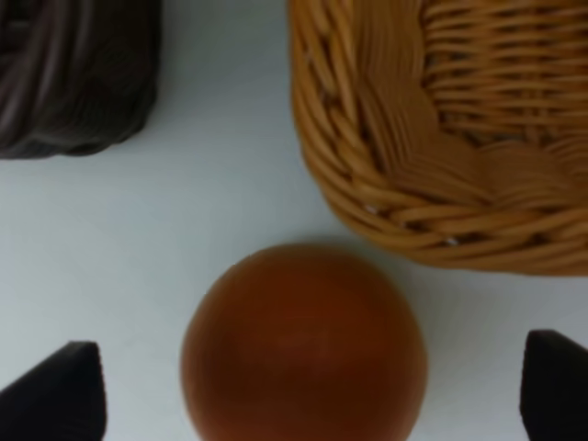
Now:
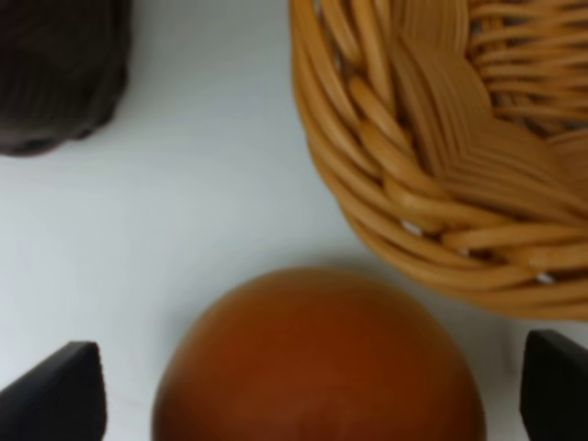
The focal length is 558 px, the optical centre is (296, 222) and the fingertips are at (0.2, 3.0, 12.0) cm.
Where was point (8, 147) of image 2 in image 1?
[70, 149]
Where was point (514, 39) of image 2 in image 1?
[459, 70]
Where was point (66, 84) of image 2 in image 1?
[119, 101]
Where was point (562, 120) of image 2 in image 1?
[493, 133]
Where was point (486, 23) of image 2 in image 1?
[437, 57]
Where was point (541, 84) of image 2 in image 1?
[477, 105]
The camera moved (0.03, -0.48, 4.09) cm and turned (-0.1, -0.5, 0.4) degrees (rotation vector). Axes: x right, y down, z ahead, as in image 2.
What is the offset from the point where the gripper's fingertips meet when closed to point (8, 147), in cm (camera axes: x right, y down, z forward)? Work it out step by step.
In image 1: (70, 149)
Lens distortion: small
With the camera's turn undone = (70, 149) rotated by (0.1, 0.5, -0.4) degrees = (75, 150)
Disparity in x = 75 - 8 = 67 px
Pixels from centre = 75 - 296 = -221 px
Depth = (focal length * move right - pixels from centre * move ahead) / disparity = (558 * 0.03 - (-221) * 4.09) / 67 = (16.74 - (-903.89)) / 67 = 920.63 / 67 = 13.7 cm
Right of the camera = (x - centre x) * depth / focal length = (8 - 296) * 13.7 / 558 = -7.1 cm
Down from the camera = (y - centre y) * depth / focal length = (147 - 222) * 13.7 / 558 = -1.8 cm
From the fingertips = (right, down, depth) - fingertips = (-7.1, -1.8, 13.7) - (0.2, 3.0, 12.0) = (-7.3, -4.8, 1.7) cm
Between the fingers? no
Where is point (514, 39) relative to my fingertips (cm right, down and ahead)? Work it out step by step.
In image 1: (459, 70)
Lens distortion: small
With the camera's turn undone = (459, 70) rotated by (0.1, 0.5, -0.4) degrees = (463, 67)
Disparity in x = 463 - 514 = -51 px
Pixels from centre = 463 - 296 = 167 px
Depth = (focal length * move right - pixels from centre * move ahead) / disparity = (558 * 0.03 - 167 * 4.09) / (-51) = (16.74 - 683.03) / (-51) = -666.29 / (-51) = 13.1 cm
Right of the camera = (x - centre x) * depth / focal length = (514 - 296) * 13.1 / 558 = 5.1 cm
Down from the camera = (y - centre y) * depth / focal length = (39 - 222) * 13.1 / 558 = -4.3 cm
From the fingertips = (right, down, depth) - fingertips = (5.1, -4.3, 13.1) - (0.2, 3.0, 12.0) = (4.9, -7.3, 1.1) cm
Between the fingers? no
